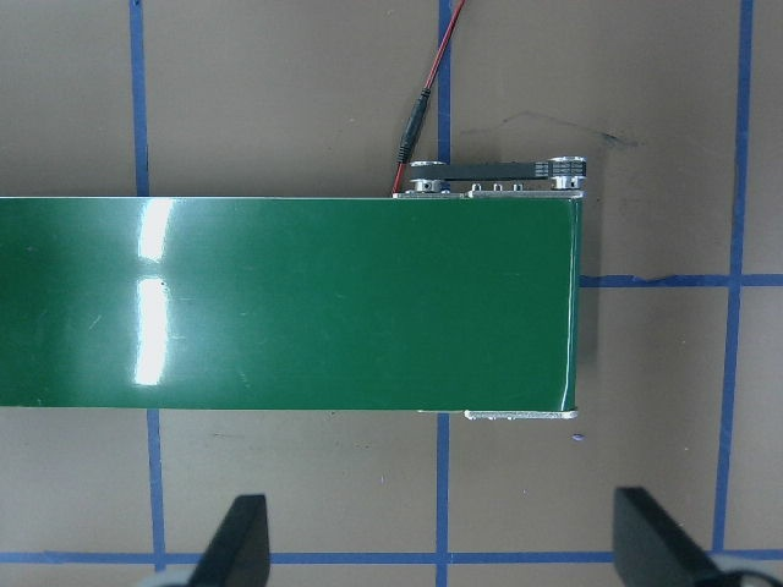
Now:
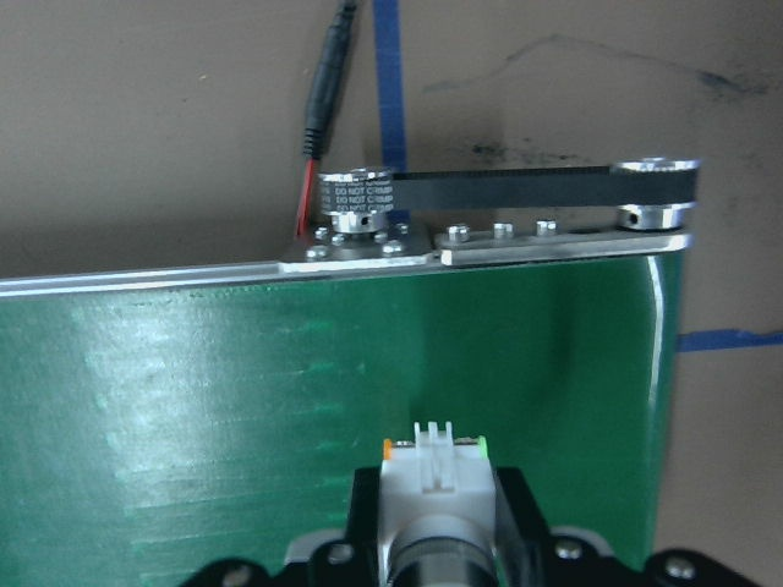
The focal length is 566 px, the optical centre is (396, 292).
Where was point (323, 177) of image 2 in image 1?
[413, 162]
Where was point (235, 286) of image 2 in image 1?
[371, 204]
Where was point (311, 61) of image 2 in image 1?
[406, 116]
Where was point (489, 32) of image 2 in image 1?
[495, 107]
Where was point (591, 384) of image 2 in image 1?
[538, 266]
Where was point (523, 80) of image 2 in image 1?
[511, 131]
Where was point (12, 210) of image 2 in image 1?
[243, 180]
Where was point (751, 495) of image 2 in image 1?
[648, 386]
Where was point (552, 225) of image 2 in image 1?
[520, 186]
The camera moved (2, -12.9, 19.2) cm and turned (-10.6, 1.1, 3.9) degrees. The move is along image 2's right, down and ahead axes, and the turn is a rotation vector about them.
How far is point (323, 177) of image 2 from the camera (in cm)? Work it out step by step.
In image 1: (413, 162)
Lens distortion: small
With the camera's turn undone = (413, 162) rotated by (10.6, -1.1, -3.9) degrees = (390, 45)
Parallax in y = 45 - 177 = -132 px
Pixels from centre = 45 - 292 = -247 px
Depth = (focal length · move down - pixels from centre · move ahead) / parallax = (566 · (-12.9) - (-247) · 19.2) / (-132) = (-7301.4 - (-4742.4)) / (-132) = -2559 / (-132) = 19.4 cm
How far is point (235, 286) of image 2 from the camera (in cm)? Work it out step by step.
In image 1: (371, 204)
Lens distortion: small
With the camera's turn undone = (371, 204) rotated by (10.6, -1.1, -3.9) degrees = (349, 95)
Parallax in y = 95 - 286 = -191 px
Pixels from centre = 95 - 292 = -197 px
Depth = (focal length · move down - pixels from centre · move ahead) / parallax = (566 · (-12.9) - (-197) · 19.2) / (-191) = (-7301.4 - (-3782.4)) / (-191) = -3519 / (-191) = 18.4 cm
